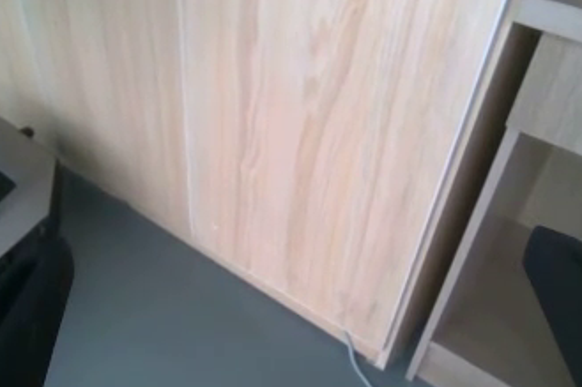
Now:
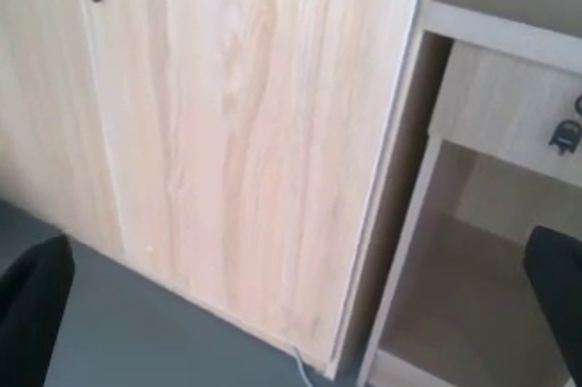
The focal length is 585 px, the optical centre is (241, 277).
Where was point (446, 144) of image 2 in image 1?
[523, 136]
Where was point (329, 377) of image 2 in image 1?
[380, 366]
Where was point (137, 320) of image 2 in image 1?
[195, 296]
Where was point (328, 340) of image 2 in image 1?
[382, 328]
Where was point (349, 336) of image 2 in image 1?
[404, 327]
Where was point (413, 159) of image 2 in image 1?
[486, 152]
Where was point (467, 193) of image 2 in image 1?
[533, 196]
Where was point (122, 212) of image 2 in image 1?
[192, 189]
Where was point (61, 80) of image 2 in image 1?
[148, 57]
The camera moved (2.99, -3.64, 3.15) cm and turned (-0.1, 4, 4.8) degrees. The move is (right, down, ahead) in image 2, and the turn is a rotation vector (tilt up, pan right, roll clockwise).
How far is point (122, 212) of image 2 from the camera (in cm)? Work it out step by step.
Same point in image 1: (192, 189)
Lens distortion: small
Without the rotation = (192, 189) rotated by (0.1, -4, -4.8) degrees = (143, 193)
Disparity in x = 143 − 122 = 21 px
Pixels from centre = 143 − 241 = -98 px
Depth = (focal length × move right − pixels from centre × move ahead) ÷ disparity = (585 × 2.99 − (-98) × 3.15) ÷ 21 = (1749.15 − (-308.7)) ÷ 21 = 2057.85 ÷ 21 = 98.0 cm
